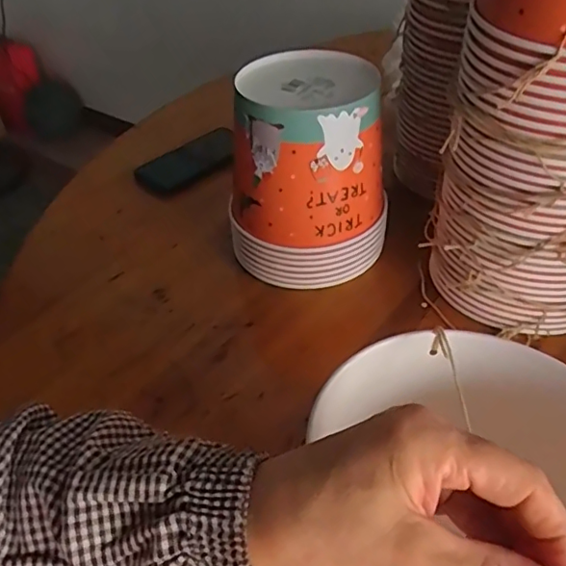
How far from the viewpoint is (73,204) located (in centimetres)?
69.5

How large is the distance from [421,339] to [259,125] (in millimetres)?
240

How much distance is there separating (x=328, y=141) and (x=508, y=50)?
14.9 centimetres

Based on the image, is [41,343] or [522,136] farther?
[41,343]

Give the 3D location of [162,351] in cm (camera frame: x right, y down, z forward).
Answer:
(-11.1, 6.3, 51.3)

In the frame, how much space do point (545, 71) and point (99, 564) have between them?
1.204ft

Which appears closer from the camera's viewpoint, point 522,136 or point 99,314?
point 522,136

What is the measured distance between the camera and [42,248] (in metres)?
0.641

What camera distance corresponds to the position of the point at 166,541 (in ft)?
0.682

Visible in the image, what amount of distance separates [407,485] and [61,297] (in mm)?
457

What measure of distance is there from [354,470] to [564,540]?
75 millimetres

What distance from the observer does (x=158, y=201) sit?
0.716 meters

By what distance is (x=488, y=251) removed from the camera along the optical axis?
0.464 metres

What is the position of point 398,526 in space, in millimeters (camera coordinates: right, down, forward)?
(40, 83, 194)

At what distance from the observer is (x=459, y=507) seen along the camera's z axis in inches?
8.98

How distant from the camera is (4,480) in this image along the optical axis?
0.805 feet

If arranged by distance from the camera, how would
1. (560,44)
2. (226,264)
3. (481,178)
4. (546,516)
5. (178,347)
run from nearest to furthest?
(546,516)
(560,44)
(481,178)
(178,347)
(226,264)

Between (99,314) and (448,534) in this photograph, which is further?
(99,314)

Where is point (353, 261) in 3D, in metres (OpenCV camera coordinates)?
(0.071, -0.022, 0.567)

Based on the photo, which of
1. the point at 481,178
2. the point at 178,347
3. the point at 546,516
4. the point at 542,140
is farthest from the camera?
the point at 178,347

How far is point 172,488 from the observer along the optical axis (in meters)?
0.216

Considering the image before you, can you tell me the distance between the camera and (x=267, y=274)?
563mm
